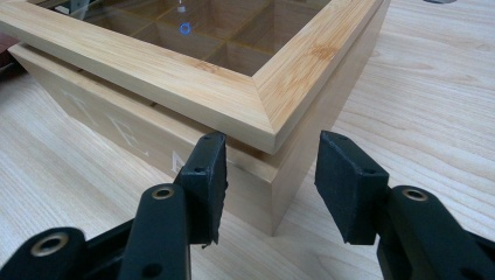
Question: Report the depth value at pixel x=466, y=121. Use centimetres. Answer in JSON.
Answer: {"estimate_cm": 20.9}

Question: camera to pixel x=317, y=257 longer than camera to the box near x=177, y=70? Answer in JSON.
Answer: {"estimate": true}

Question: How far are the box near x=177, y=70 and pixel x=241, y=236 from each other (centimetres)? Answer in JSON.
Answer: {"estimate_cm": 11.3}

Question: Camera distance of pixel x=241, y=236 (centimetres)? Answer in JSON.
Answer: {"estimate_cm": 16.7}

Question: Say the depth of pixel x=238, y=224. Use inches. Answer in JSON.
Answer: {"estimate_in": 6.7}

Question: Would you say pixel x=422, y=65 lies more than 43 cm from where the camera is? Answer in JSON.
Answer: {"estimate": false}

